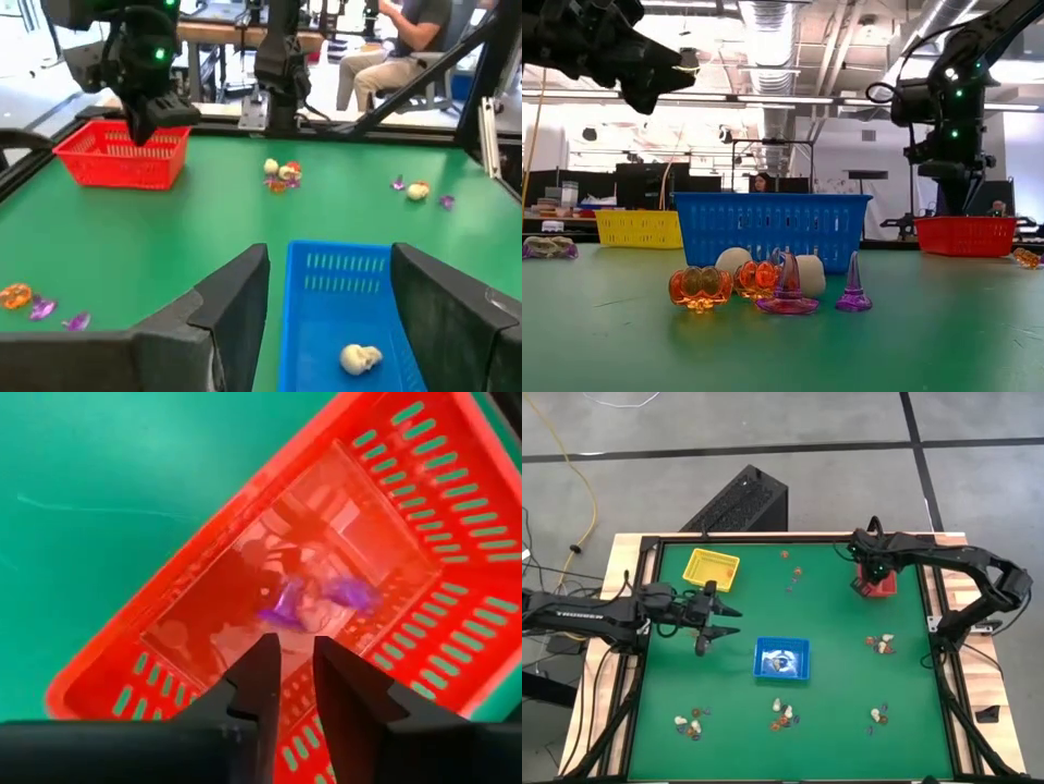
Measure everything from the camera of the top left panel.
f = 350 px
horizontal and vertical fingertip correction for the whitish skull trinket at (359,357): right by 4 cm and down by 16 cm
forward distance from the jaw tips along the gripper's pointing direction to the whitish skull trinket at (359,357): 12 cm
